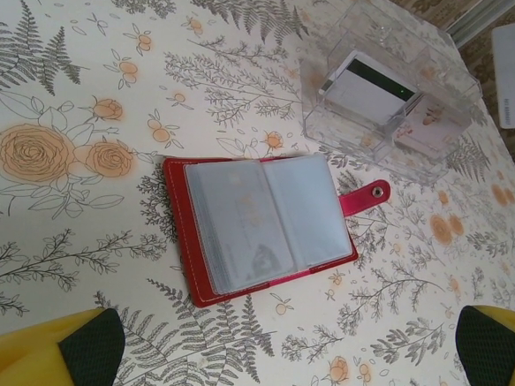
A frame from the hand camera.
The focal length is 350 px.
Prompt: From the jaws, how far left or right is the red card holder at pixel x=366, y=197?
Response: With respect to the gripper tips, the lateral displacement of the red card holder is 7.7 cm right.

Prompt: How much more forward travel do the fingers need to be level with the red card holder?
Response: The forward distance from the fingertips along the approach axis to the red card holder is 22.6 cm.

